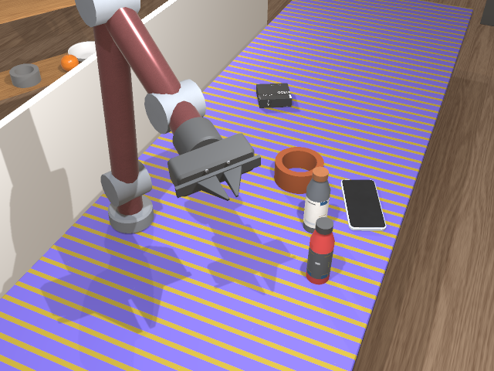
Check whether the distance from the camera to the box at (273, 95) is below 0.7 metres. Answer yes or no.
No.
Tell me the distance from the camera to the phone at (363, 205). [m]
1.20 metres.
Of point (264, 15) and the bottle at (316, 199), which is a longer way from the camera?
Point (264, 15).
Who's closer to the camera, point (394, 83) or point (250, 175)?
Point (250, 175).
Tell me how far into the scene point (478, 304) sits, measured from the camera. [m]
1.87 metres.
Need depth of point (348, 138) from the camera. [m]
1.40 metres.
